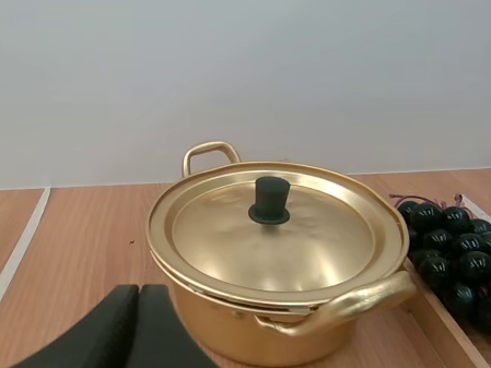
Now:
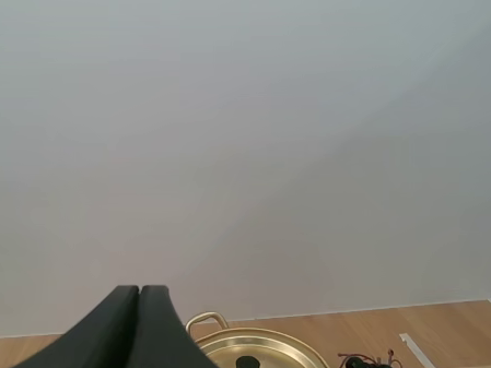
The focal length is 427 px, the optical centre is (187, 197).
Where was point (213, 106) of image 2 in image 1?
out of view
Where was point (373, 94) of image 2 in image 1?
out of view
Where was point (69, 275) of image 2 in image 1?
[36, 109]
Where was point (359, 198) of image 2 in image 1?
[423, 9]
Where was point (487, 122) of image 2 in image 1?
out of view
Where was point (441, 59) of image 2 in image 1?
out of view
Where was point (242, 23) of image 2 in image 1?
out of view
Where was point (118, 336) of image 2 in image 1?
on the gripper
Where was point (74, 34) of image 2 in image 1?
out of view
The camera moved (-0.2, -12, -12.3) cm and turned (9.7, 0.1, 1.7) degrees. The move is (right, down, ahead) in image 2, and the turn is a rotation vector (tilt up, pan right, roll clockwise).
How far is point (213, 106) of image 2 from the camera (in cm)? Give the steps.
Match in image 1: out of view, so can't triangulate
Depth ≈ 50.8 cm
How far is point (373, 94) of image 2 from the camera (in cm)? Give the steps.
Match in image 1: out of view, so can't triangulate
Depth ≈ 51.2 cm
